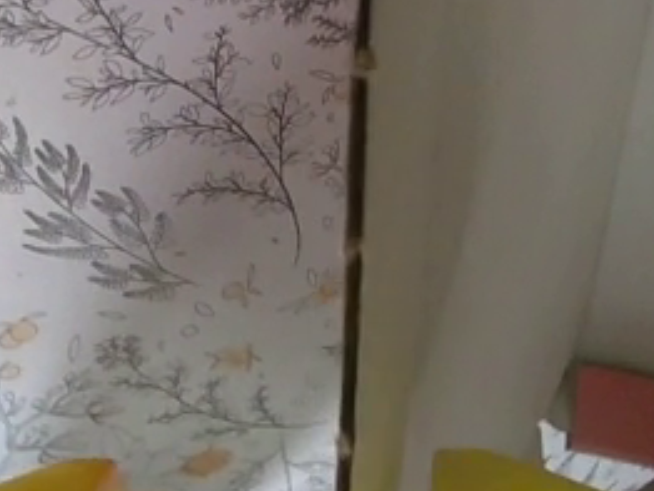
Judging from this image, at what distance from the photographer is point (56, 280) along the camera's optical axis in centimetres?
31.0

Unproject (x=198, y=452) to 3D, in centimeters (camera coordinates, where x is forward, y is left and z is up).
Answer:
(41.3, 5.4, -8.6)

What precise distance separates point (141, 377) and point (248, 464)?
9.3cm

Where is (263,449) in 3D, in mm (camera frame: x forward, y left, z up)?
(432, 28, -88)

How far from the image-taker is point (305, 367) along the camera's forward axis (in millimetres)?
402

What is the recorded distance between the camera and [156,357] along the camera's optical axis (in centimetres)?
35.8

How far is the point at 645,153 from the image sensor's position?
0.249 metres

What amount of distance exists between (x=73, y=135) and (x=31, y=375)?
4.11 inches

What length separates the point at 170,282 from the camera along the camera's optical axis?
333 mm

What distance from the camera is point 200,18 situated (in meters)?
0.262

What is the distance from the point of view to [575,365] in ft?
0.943

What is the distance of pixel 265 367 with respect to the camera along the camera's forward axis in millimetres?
390

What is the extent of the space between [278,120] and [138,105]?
0.047 m

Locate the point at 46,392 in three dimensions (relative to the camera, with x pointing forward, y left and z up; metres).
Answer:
(0.347, 0.100, -0.052)

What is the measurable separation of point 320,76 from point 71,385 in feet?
0.481

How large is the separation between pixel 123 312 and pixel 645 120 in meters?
0.182

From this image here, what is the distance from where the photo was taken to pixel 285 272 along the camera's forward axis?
0.354 metres
